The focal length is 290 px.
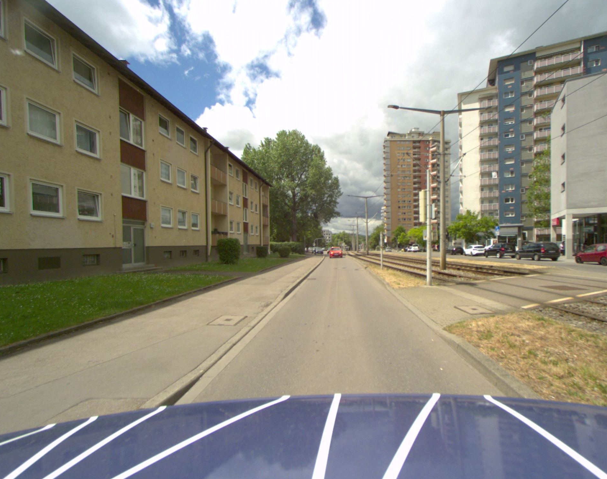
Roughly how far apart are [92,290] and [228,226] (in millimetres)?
18126

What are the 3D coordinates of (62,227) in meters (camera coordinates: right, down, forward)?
(-9.00, -0.45, 12.37)

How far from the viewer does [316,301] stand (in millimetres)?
8934

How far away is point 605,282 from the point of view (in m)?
9.33

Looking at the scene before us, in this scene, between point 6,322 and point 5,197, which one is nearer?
point 6,322

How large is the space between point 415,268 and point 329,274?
627 cm

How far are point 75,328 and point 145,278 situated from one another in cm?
828

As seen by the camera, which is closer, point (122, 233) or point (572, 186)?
point (122, 233)

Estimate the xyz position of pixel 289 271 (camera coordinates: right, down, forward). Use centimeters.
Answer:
(-67, 197, 1771)

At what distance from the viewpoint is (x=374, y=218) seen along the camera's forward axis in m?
47.0

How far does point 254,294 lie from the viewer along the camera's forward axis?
32.2 ft

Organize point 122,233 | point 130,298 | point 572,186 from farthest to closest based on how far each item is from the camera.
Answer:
point 572,186 > point 122,233 > point 130,298

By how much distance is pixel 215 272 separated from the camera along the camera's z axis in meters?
16.9

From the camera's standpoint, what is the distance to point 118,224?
15093mm

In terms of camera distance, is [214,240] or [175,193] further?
[214,240]

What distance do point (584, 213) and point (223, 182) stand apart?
114ft

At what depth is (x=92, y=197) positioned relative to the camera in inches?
551

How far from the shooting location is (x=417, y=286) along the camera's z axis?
31.8 feet

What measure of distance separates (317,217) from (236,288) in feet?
138

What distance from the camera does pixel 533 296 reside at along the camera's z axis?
24.0 ft

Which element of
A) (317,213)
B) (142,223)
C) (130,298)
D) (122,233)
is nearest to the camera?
(130,298)

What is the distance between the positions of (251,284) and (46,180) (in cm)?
814

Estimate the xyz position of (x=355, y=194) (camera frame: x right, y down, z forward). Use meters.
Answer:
(8.96, -7.39, 47.59)
